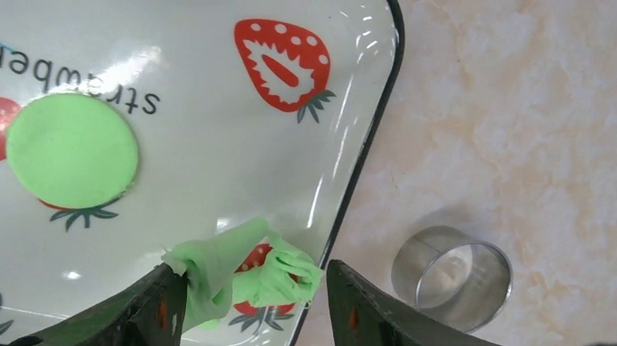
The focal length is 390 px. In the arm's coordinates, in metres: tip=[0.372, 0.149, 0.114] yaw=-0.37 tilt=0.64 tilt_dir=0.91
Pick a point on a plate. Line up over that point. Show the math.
Plate: pixel (247, 84)
Spot straight below the gripper: (245, 251)
Error right in the image ≈ 0.014 m
Error up in the image ≈ 0.074 m
Image right, in the arm's axes = (cos(yaw), sin(yaw)) = (cos(-0.37), sin(-0.37)) = (0.932, -0.362)
Image up, in the arm's axes = (-sin(yaw), cos(yaw)) = (0.362, 0.932)
Move = error right × image right + error up × image up = 0.014 × (0.932, -0.362) + 0.074 × (0.362, 0.932) = (0.040, 0.064) m
New position = tip + move = (0.372, 0.149) + (0.040, 0.064) = (0.412, 0.213) m
Distance to move = √(0.040² + 0.064²) = 0.075 m
Lined up to begin with (within 0.02 m)? 0.075 ≥ 0.02, so no
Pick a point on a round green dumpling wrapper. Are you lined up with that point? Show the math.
Round green dumpling wrapper: pixel (71, 140)
Spot straight below the gripper: (245, 251)
Error right in the image ≈ -0.081 m
Error up in the image ≈ 0.044 m
Image right, in the arm's axes = (cos(yaw), sin(yaw)) = (cos(-0.37), sin(-0.37)) = (0.932, -0.362)
Image up, in the arm's axes = (-sin(yaw), cos(yaw)) = (0.362, 0.932)
Move = error right × image right + error up × image up = -0.081 × (0.932, -0.362) + 0.044 × (0.362, 0.932) = (-0.060, 0.070) m
New position = tip + move = (0.372, 0.149) + (-0.060, 0.070) = (0.312, 0.219) m
Distance to move = √((-0.060)² + 0.070²) = 0.092 m
Lined up (within 0.02 m)? 0.092 ≥ 0.02, so no
